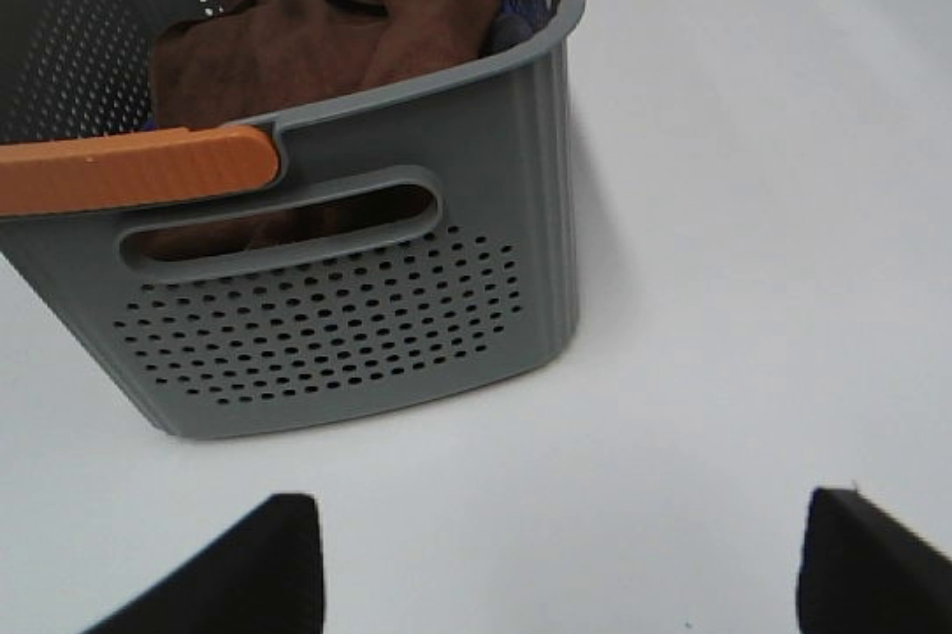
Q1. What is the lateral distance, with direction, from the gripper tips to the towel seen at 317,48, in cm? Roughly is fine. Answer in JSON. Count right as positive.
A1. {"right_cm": -12}

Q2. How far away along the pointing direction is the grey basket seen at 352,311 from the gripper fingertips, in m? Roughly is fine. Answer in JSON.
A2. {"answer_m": 0.26}

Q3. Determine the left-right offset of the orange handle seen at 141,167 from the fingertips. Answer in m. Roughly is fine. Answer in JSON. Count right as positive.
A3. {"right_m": -0.14}

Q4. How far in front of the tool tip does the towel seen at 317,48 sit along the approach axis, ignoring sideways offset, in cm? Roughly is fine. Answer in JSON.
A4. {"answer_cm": 38}

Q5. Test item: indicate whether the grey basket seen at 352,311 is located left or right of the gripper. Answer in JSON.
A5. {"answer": "left"}

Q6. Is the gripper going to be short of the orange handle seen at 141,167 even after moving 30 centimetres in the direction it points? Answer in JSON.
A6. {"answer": false}

